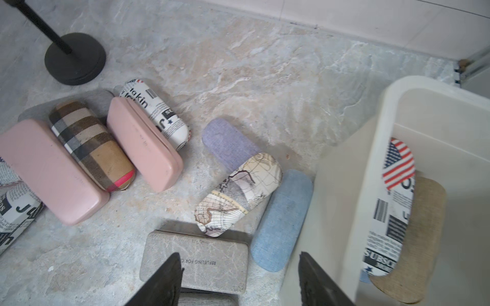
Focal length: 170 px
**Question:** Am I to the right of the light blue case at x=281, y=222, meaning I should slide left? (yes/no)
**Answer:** no

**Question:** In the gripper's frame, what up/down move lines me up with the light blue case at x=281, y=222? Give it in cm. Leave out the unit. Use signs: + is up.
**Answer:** -11.3

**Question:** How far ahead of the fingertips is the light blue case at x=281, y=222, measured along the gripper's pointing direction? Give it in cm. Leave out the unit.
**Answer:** 14.1

